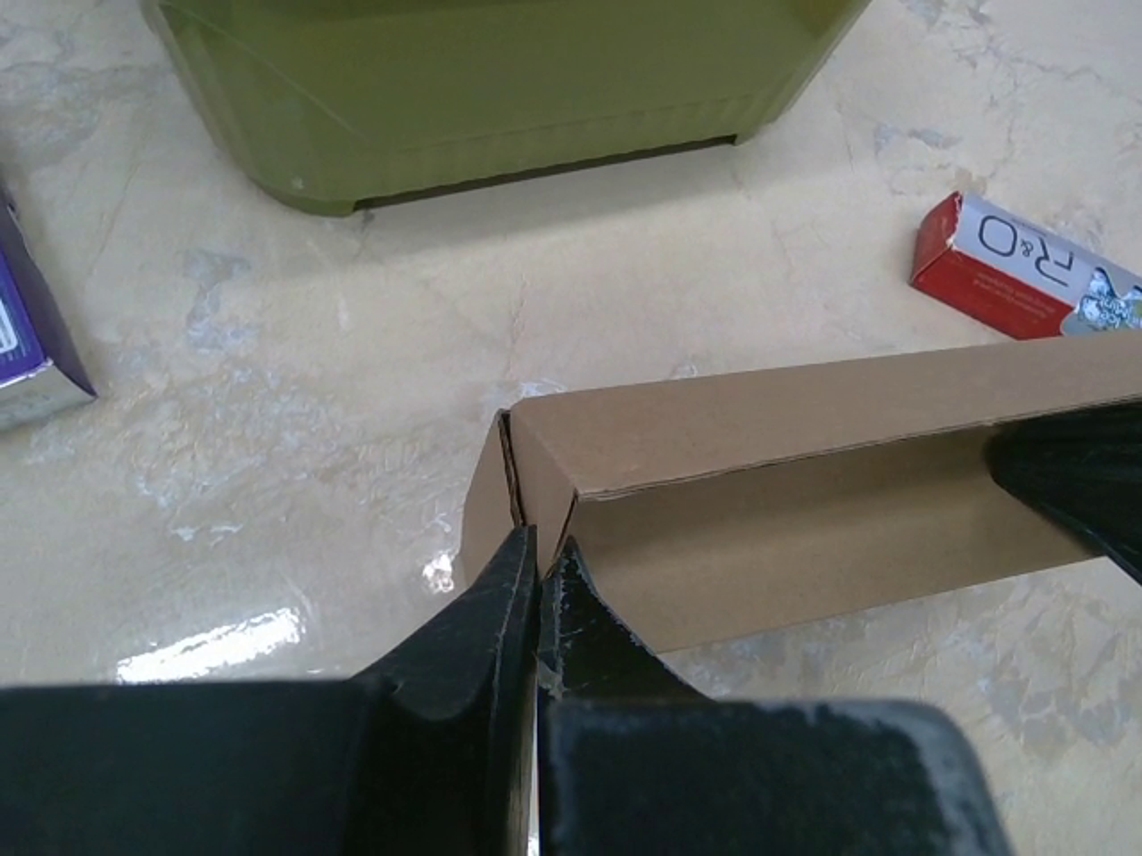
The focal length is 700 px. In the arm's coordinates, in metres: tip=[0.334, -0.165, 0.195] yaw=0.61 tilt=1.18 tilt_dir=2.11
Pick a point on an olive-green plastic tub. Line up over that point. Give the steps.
Olive-green plastic tub: at (347, 102)
Spot straight below the gripper: (544, 548)
Offset right in the picture ≈ -0.071 m
Offset up in the picture ≈ 0.190 m
Picture right, in the arm's axes = (cos(yaw), sin(yaw)) = (cos(0.61), sin(0.61)) = (0.820, 0.573)
Picture up, in the arm's axes = (-sin(yaw), cos(yaw)) = (-0.573, 0.820)
Move = offset right × picture right + offset up × picture up = -0.071 × (0.820, 0.573) + 0.190 × (-0.573, 0.820) = (-0.167, 0.115) m
New position = tip + move = (0.334, -0.165) + (-0.167, 0.115) = (0.167, -0.050) m
Distance to move = √((-0.167)² + 0.115²) = 0.203 m
Lined up to begin with (within 0.02 m)? 0.203 ≥ 0.02, so no
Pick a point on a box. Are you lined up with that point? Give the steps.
Box: at (755, 500)
Spot straight below the gripper: (544, 548)
Offset right in the picture ≈ 0.063 m
Offset up in the picture ≈ 0.020 m
Picture right, in the arm's axes = (cos(yaw), sin(yaw)) = (cos(0.61), sin(0.61)) = (0.820, 0.573)
Picture up, in the arm's axes = (-sin(yaw), cos(yaw)) = (-0.573, 0.820)
Move = offset right × picture right + offset up × picture up = 0.063 × (0.820, 0.573) + 0.020 × (-0.573, 0.820) = (0.040, 0.052) m
New position = tip + move = (0.334, -0.165) + (0.040, 0.052) = (0.374, -0.113) m
Distance to move = √(0.040² + 0.052²) = 0.066 m
Lined up (within 0.02 m)? 0.066 ≥ 0.02, so no
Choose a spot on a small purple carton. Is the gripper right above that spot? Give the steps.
Small purple carton: at (45, 382)
Spot straight below the gripper: (544, 548)
Offset right in the picture ≈ -0.186 m
Offset up in the picture ≈ 0.086 m
Picture right, in the arm's axes = (cos(yaw), sin(yaw)) = (cos(0.61), sin(0.61)) = (0.820, 0.573)
Picture up, in the arm's axes = (-sin(yaw), cos(yaw)) = (-0.573, 0.820)
Move = offset right × picture right + offset up × picture up = -0.186 × (0.820, 0.573) + 0.086 × (-0.573, 0.820) = (-0.202, -0.036) m
New position = tip + move = (0.334, -0.165) + (-0.202, -0.036) = (0.132, -0.201) m
Distance to move = √((-0.202)² + (-0.036)²) = 0.205 m
Lined up (within 0.02 m)? 0.205 ≥ 0.02, so no
